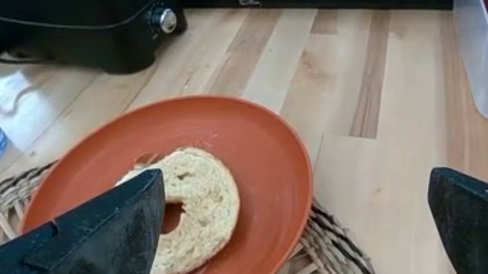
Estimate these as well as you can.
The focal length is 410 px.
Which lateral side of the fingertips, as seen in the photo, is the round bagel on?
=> Left.
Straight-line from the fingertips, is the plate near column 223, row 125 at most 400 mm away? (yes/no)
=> Yes.
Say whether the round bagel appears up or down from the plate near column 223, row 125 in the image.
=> Down.
